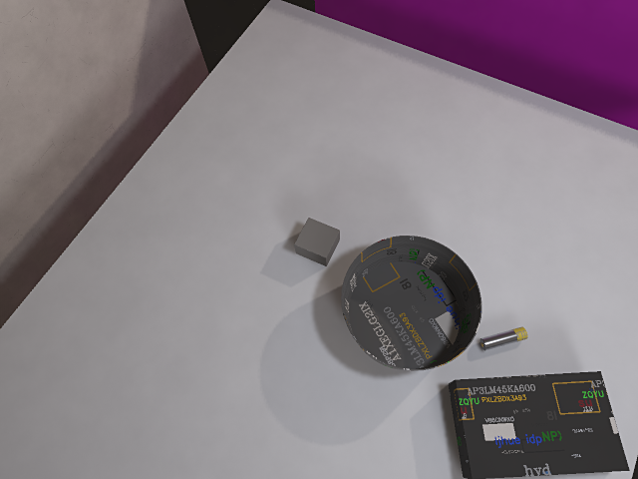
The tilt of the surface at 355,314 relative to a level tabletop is 1°.
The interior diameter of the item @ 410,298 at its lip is 145 mm.
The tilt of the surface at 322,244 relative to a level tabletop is 0°.
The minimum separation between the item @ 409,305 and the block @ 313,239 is 39 mm.
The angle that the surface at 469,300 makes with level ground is 81°.
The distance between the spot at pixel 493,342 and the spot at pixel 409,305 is 100 mm.
